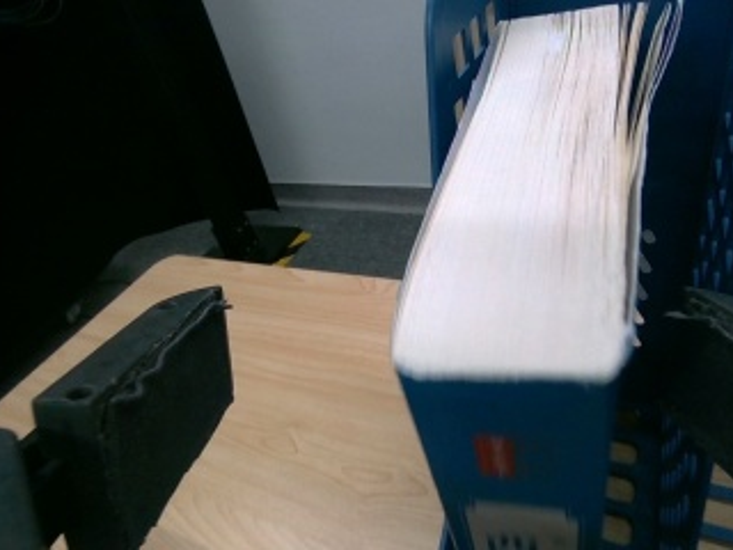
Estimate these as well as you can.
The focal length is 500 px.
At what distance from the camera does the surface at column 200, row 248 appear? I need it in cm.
170.5 centimetres

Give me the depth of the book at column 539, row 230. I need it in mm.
78 millimetres

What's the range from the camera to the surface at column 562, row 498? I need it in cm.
7.2 centimetres

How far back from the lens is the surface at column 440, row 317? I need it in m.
0.069 metres

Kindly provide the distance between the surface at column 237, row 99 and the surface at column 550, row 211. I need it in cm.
149.8 centimetres

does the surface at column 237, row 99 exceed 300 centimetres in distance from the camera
Nope

